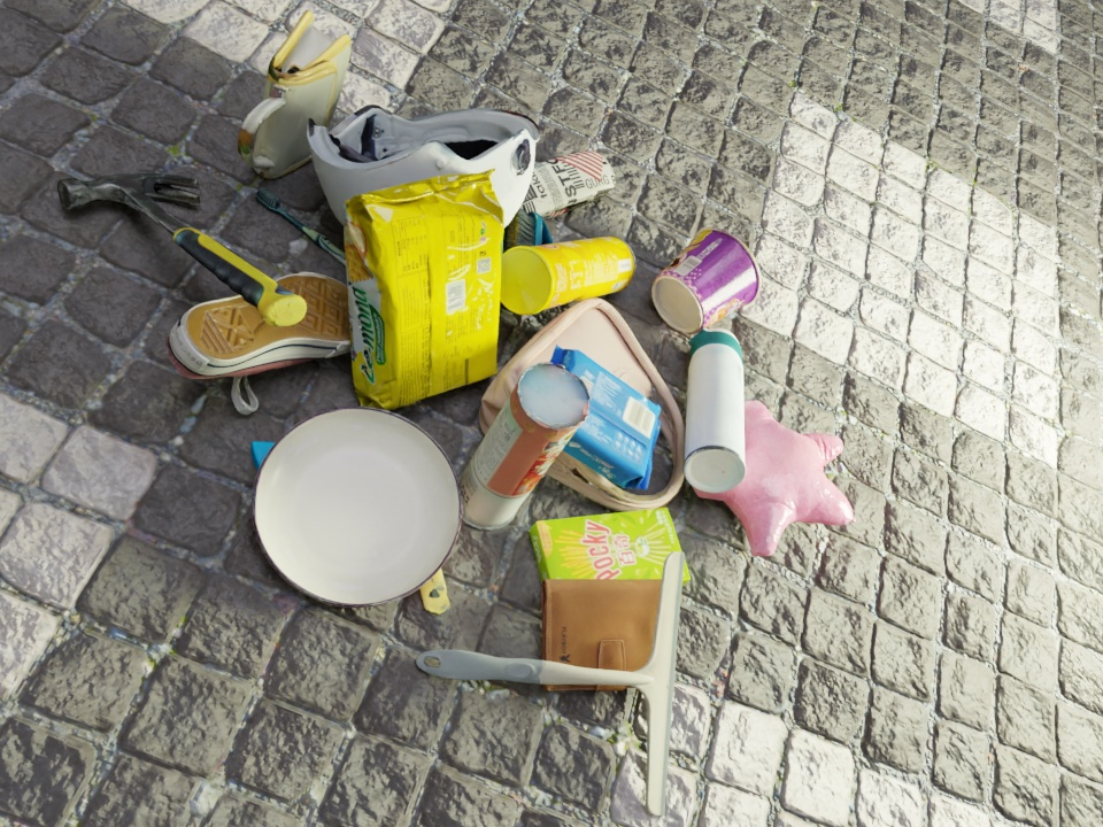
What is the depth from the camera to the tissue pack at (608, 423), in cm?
106.7
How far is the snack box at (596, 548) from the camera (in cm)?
109.0
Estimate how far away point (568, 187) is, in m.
1.276
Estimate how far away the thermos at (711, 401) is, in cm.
119.7
